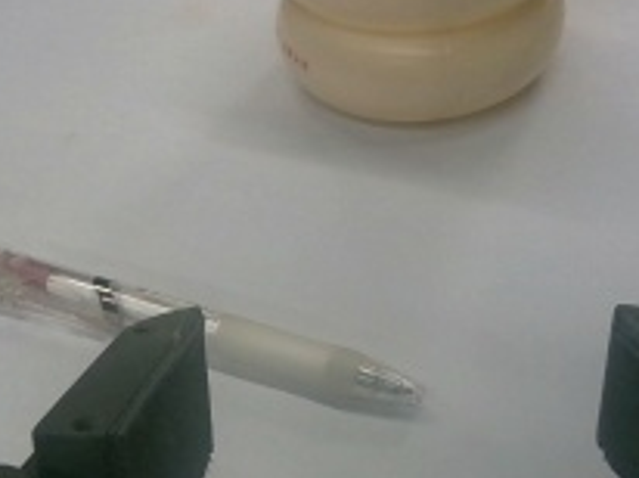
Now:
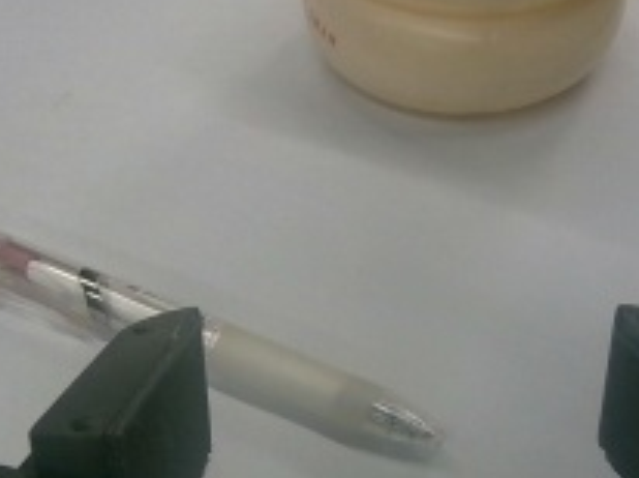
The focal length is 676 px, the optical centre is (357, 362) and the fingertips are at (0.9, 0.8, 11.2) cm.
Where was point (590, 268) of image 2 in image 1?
[552, 252]
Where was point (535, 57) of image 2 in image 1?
[486, 64]
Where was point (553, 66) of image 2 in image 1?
[505, 71]
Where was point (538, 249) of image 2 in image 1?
[503, 238]
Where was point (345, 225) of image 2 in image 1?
[327, 224]
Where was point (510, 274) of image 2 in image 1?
[480, 261]
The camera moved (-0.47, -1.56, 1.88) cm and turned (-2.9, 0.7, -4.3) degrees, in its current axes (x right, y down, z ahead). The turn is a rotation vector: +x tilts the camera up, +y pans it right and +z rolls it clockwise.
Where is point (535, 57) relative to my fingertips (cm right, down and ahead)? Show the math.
In image 1: (486, 64)
Lens distortion: small
With the camera's turn undone = (486, 64) rotated by (2.9, -0.7, 4.3) degrees = (504, 34)
Shift in x = 504 - 535 = -31 px
Pixels from centre = 504 - 357 = 147 px
Depth = (focal length * move right - pixels from centre * move ahead) / shift = (676 * (-0.47) - 147 * 1.88) / (-31) = (-317.72 - 276.36) / (-31) = -594.08 / (-31) = 19.2 cm
Right of the camera = (x - centre x) * depth / focal length = (535 - 357) * 19.2 / 676 = 5.1 cm
Down from the camera = (y - centre y) * depth / focal length = (57 - 362) * 19.2 / 676 = -8.7 cm
From the fingertips = (right, down, depth) - fingertips = (5.1, -8.7, 19.2) - (0.9, 0.8, 11.2) = (4.2, -9.5, 8.0) cm
Would closing now pinch that exact spot? no
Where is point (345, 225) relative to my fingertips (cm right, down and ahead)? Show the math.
In image 1: (327, 224)
Lens distortion: small
With the camera's turn undone = (327, 224) rotated by (2.9, -0.7, 4.3) degrees = (330, 186)
Shift in y = 186 - 225 = -39 px
Pixels from centre = 186 - 362 = -176 px
Depth = (focal length * move down - pixels from centre * move ahead) / shift = (676 * (-1.56) - (-176) * 1.88) / (-39) = (-1054.56 - (-330.88)) / (-39) = -723.68 / (-39) = 18.6 cm
Right of the camera = (x - centre x) * depth / focal length = (345 - 357) * 18.6 / 676 = -0.3 cm
Down from the camera = (y - centre y) * depth / focal length = (225 - 362) * 18.6 / 676 = -3.8 cm
From the fingertips = (right, down, depth) - fingertips = (-0.3, -3.8, 18.6) - (0.9, 0.8, 11.2) = (-1.2, -4.6, 7.4) cm
Would closing now pinch that exact spot? no
